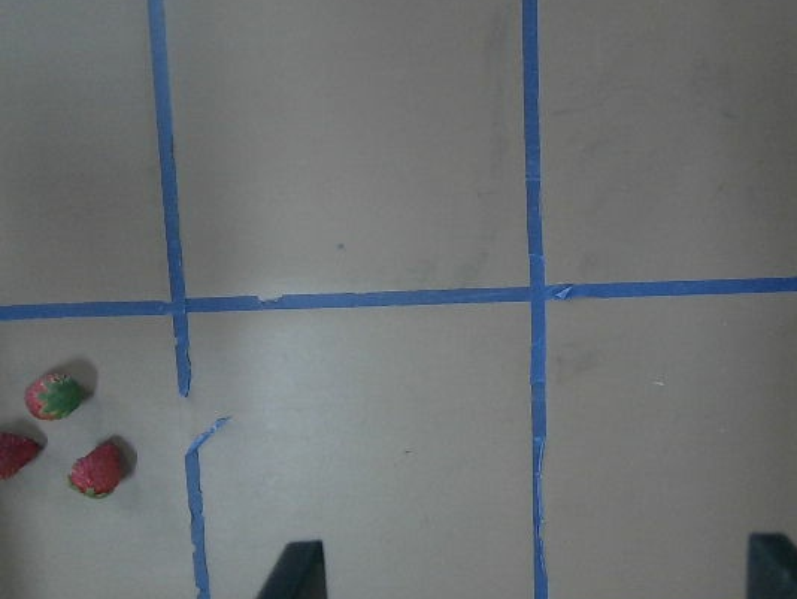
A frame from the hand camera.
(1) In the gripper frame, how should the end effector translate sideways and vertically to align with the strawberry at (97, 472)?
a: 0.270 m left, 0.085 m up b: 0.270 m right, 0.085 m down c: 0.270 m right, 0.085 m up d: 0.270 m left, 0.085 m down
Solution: d: 0.270 m left, 0.085 m down
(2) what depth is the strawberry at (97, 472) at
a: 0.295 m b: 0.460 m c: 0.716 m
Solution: b: 0.460 m
